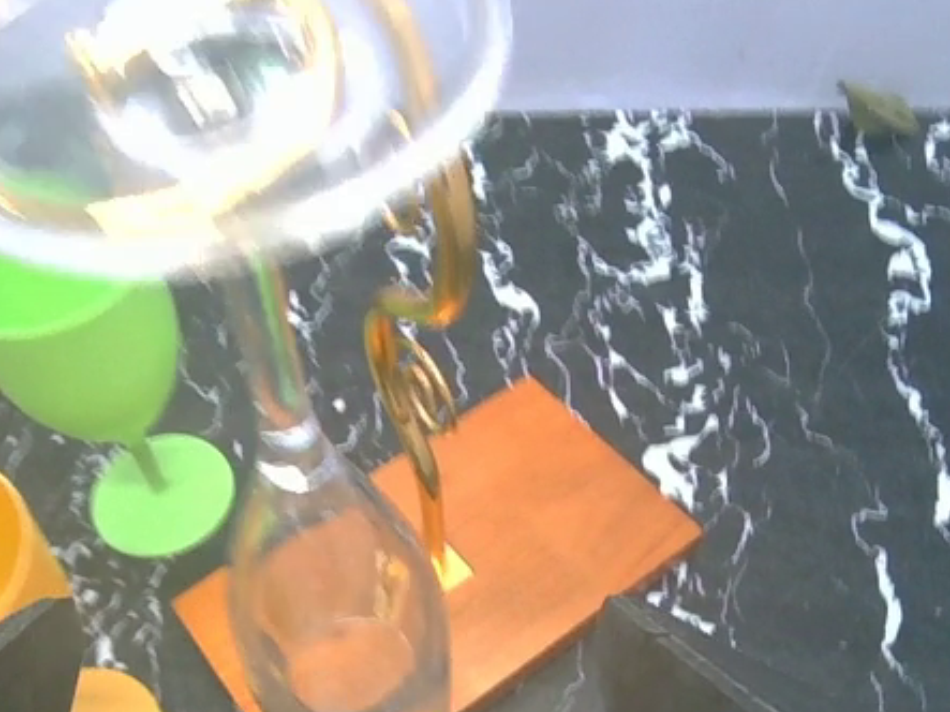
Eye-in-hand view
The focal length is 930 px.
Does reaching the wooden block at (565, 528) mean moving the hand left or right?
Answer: Right.
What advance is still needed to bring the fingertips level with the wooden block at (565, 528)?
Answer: 17.9 cm.
